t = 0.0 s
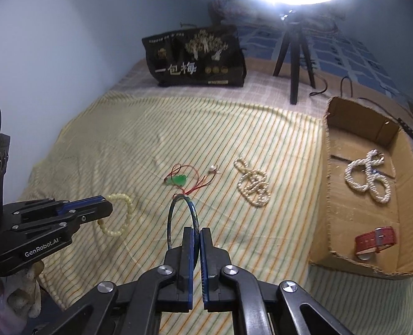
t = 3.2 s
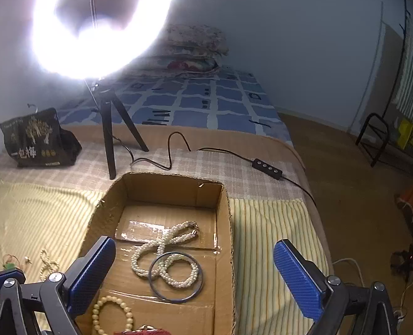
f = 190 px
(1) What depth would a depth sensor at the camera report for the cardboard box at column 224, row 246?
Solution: The camera is 0.230 m from the cardboard box at column 224, row 246.
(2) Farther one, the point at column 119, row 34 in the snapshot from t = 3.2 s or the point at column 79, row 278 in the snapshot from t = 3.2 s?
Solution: Farther: the point at column 119, row 34 in the snapshot from t = 3.2 s
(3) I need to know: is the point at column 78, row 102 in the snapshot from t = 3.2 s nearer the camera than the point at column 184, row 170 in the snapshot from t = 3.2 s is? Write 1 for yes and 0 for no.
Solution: 0
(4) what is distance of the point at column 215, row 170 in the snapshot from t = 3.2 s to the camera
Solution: About 0.398 m from the camera.
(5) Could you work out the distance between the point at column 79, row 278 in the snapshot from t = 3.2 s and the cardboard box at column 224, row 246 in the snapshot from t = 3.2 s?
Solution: Close to 0.195 m.
